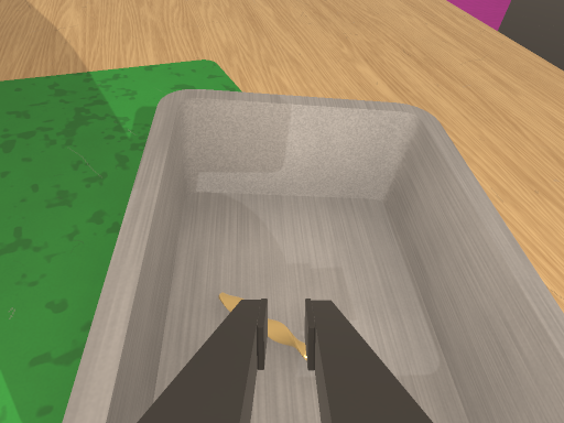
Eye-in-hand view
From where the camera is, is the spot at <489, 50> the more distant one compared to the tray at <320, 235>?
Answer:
Yep.
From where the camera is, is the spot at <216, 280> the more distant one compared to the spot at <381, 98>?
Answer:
Nope.
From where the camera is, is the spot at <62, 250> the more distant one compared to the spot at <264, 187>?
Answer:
Nope.
